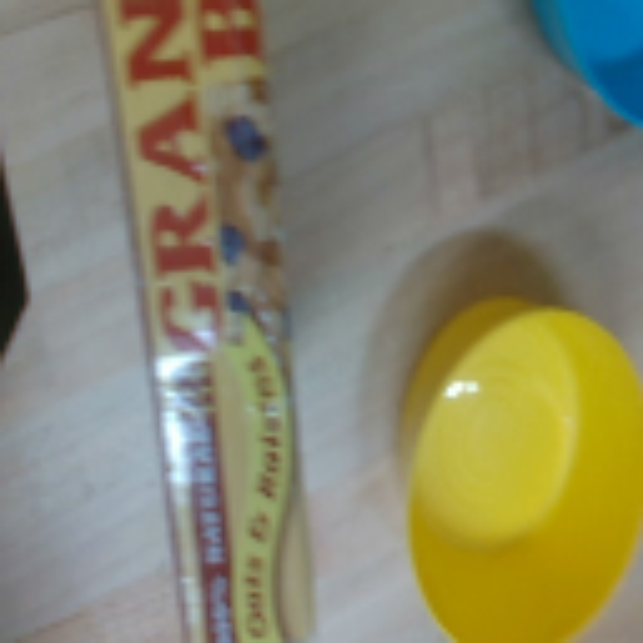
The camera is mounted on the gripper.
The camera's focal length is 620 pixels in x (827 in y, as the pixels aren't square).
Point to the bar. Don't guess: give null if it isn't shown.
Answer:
(223, 354)
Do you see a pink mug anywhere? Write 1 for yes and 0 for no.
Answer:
0
